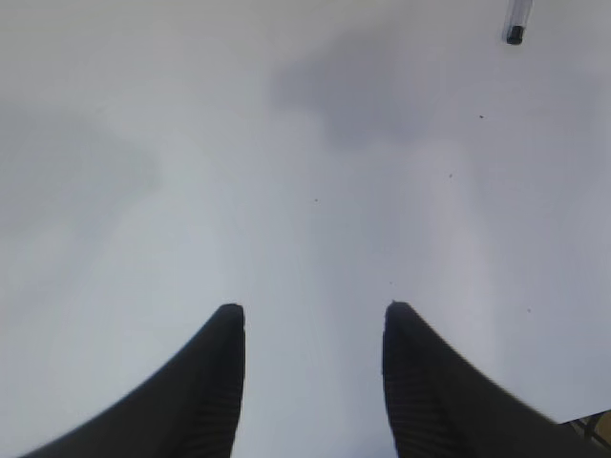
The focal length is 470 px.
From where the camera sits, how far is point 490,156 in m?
0.293

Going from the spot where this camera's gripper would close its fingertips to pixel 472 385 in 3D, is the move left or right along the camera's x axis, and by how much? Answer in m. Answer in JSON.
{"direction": "right", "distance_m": 0.026}

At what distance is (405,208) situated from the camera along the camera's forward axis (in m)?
0.289

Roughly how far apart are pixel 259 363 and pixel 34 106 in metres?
0.195

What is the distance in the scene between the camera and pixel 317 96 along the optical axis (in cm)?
27.9

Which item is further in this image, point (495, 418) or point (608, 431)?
point (608, 431)

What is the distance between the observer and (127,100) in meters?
0.267

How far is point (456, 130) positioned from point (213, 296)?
0.588 feet

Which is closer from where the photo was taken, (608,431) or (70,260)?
(70,260)

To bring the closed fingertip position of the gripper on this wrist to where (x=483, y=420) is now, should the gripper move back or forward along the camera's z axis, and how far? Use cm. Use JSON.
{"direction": "back", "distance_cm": 5.0}

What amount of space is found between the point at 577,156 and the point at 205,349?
11.32 inches

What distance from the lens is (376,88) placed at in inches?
11.12

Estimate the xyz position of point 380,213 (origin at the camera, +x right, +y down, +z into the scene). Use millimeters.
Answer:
(45, 0, 288)

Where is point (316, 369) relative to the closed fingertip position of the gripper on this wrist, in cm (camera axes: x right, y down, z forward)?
(0.4, 6.5, 17.0)

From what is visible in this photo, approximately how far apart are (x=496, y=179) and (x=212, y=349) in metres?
0.248

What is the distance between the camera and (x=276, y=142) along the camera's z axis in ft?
0.913

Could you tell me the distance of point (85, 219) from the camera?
0.269 metres

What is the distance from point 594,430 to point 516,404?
31.0 centimetres

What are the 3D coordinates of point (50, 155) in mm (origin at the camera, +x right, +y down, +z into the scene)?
(-143, -32, 265)

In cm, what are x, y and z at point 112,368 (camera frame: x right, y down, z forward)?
(-11.4, 9.1, 27.7)

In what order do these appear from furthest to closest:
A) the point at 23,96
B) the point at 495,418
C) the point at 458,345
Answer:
the point at 458,345
the point at 23,96
the point at 495,418

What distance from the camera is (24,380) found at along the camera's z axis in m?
0.272

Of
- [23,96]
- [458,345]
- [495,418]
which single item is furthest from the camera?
[458,345]

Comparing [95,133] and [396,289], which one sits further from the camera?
[396,289]

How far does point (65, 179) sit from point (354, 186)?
0.166 metres

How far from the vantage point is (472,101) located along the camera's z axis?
0.950 ft

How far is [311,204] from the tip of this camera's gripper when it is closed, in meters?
0.167
